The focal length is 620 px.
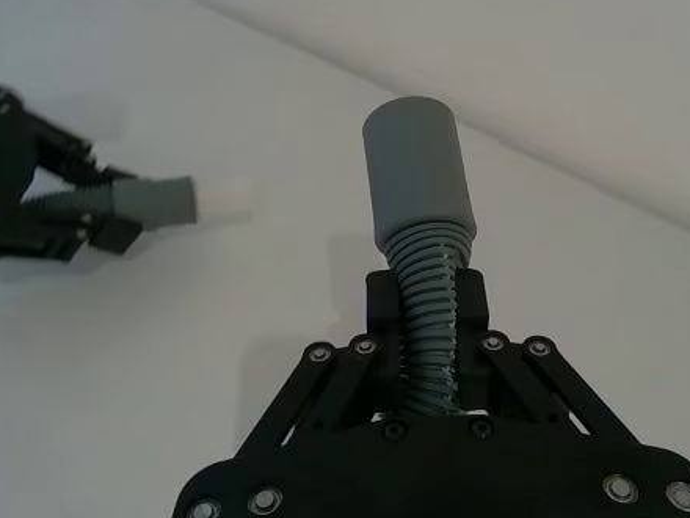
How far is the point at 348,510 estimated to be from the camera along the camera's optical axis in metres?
0.105

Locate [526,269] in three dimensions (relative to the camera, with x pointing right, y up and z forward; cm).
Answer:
(11.0, -0.6, 36.6)

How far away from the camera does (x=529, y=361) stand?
0.477 feet

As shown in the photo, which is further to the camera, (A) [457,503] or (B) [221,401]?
(B) [221,401]

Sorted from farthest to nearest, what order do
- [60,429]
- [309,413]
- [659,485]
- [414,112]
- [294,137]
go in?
[294,137] > [60,429] > [414,112] > [309,413] > [659,485]

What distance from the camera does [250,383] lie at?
0.293m

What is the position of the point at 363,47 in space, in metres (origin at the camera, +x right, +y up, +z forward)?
(0.015, 0.170, 0.485)

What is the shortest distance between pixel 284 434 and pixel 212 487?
2.5cm

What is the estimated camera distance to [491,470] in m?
0.107

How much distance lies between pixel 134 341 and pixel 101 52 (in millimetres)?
248

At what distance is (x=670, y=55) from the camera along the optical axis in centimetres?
36.6

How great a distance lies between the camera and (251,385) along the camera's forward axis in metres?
0.293

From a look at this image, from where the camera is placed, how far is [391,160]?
0.176 metres

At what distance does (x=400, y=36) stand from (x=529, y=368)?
374 millimetres

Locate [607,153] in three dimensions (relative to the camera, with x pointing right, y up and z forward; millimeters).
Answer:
(189, 76, 425)

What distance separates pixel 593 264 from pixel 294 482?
0.311 metres

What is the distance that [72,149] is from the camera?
0.282 m

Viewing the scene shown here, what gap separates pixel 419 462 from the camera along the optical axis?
0.110m

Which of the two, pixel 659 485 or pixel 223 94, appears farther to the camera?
pixel 223 94

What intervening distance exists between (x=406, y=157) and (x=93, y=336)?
19.5cm

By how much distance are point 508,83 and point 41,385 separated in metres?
0.346

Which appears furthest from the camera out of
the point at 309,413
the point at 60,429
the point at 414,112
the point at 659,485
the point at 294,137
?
the point at 294,137

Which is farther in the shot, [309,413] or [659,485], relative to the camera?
[309,413]
